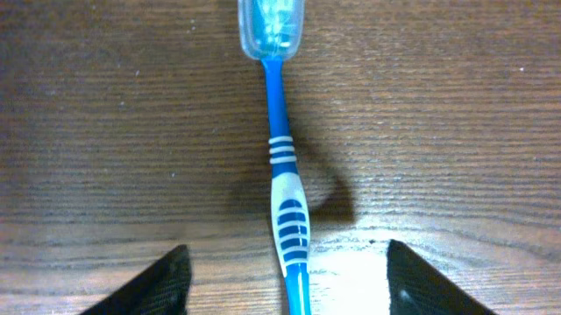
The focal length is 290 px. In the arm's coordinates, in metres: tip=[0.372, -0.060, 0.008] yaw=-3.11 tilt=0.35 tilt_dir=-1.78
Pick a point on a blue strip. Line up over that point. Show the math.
Blue strip: at (293, 230)
Going straight down, the gripper lands at: (276, 257)
Gap right in the picture ~ 0.006 m
Gap up in the picture ~ 0.010 m
Picture right, in the arm's axes = (cos(yaw), sin(yaw)) = (cos(-3.11), sin(-3.11)) = (-1.000, -0.032)
Picture up, in the arm's axes = (-sin(yaw), cos(yaw)) = (0.032, -1.000)
Move = gap right * picture right + gap up * picture up = 0.006 * (-1.000, -0.032) + 0.010 * (0.032, -1.000) = (-0.006, -0.010) m
Goal = tip + move = (0.372, -0.060) + (-0.006, -0.010) = (0.366, -0.070) m
Length of the move = sqrt((-0.006)**2 + (-0.010)**2) = 0.012 m
Lined up before moving (within 0.02 m)? 0.012 < 0.02, so yes
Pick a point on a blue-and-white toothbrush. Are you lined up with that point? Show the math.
Blue-and-white toothbrush: at (272, 17)
Going straight down, the gripper lands at: (276, 257)
Gap right in the picture ~ -0.002 m
Gap up in the picture ~ 0.079 m
Picture right, in the arm's axes = (cos(yaw), sin(yaw)) = (cos(-3.11), sin(-3.11)) = (-1.000, -0.032)
Picture up, in the arm's axes = (-sin(yaw), cos(yaw)) = (0.032, -1.000)
Move = gap right * picture right + gap up * picture up = -0.002 * (-1.000, -0.032) + 0.079 * (0.032, -1.000) = (0.005, -0.079) m
Goal = tip + move = (0.372, -0.060) + (0.005, -0.079) = (0.377, -0.139) m
Length of the move = sqrt(0.005**2 + (-0.079)**2) = 0.079 m
Lined up (within 0.02 m)? 0.079 >= 0.02, so no
